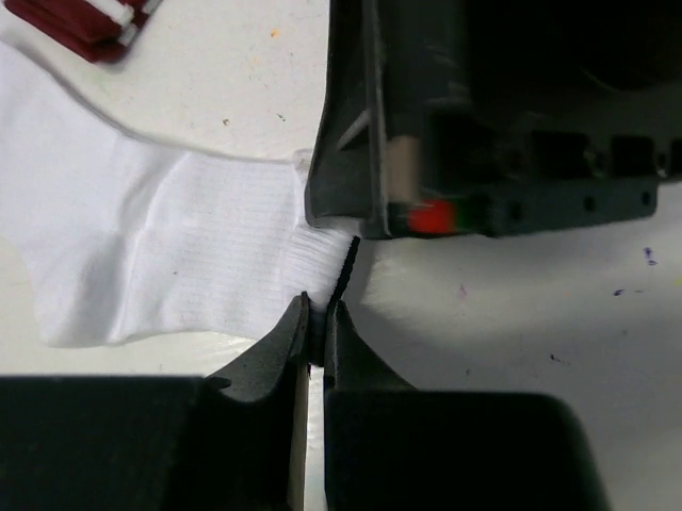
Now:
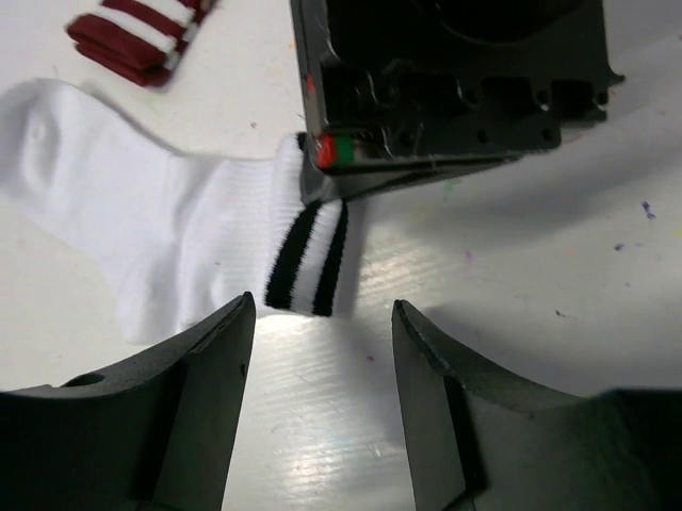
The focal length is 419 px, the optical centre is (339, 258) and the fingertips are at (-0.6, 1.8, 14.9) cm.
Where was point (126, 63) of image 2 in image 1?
[70, 32]
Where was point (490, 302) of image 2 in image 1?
[483, 341]
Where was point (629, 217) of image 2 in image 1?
[630, 262]
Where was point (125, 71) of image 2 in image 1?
[69, 42]
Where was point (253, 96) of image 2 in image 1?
[226, 88]
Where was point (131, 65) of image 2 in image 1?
[77, 35]
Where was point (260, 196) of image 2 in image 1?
[228, 202]
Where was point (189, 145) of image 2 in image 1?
[146, 134]
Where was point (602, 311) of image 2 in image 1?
[597, 358]
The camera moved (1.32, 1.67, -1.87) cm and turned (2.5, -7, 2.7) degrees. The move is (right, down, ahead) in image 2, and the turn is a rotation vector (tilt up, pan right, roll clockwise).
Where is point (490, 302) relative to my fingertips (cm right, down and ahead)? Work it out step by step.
Same point in image 1: (483, 341)
Lens distortion: small
With the camera's turn undone = (483, 341) rotated by (-2.5, 7, -2.7) degrees = (549, 357)
Parallax in x = 549 - 490 = 59 px
Pixels from centre = 549 - 339 = 210 px
Depth = (focal length * move right - pixels from centre * move ahead) / parallax = (419 * 1.32 - 210 * (-1.87)) / 59 = (553.08 - (-392.7)) / 59 = 945.78 / 59 = 16.0 cm
Right of the camera = (x - centre x) * depth / focal length = (490 - 339) * 16.0 / 419 = 5.8 cm
Down from the camera = (y - centre y) * depth / focal length = (302 - 258) * 16.0 / 419 = 1.7 cm
From the fingertips = (right, down, depth) - fingertips = (5.8, 1.7, 16.0) - (-0.6, 1.8, 14.9) = (6.4, -0.1, 1.1) cm
Between the fingers? no
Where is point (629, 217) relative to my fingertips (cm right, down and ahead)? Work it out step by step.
Same point in image 1: (630, 262)
Lens distortion: small
With the camera's turn undone = (630, 262) rotated by (-2.5, 7, -2.7) degrees = (714, 265)
Parallax in x = 714 - 629 = 85 px
Pixels from centre = 714 - 339 = 375 px
Depth = (focal length * move right - pixels from centre * move ahead) / parallax = (419 * 1.32 - 375 * (-1.87)) / 85 = (553.08 - (-701.25)) / 85 = 1254.33 / 85 = 14.8 cm
Right of the camera = (x - centre x) * depth / focal length = (629 - 339) * 14.8 / 419 = 10.2 cm
Down from the camera = (y - centre y) * depth / focal length = (217 - 258) * 14.8 / 419 = -1.4 cm
From the fingertips = (right, down, depth) - fingertips = (10.2, -1.4, 14.8) - (-0.6, 1.8, 14.9) = (10.8, -3.2, -0.1) cm
Between the fingers? no
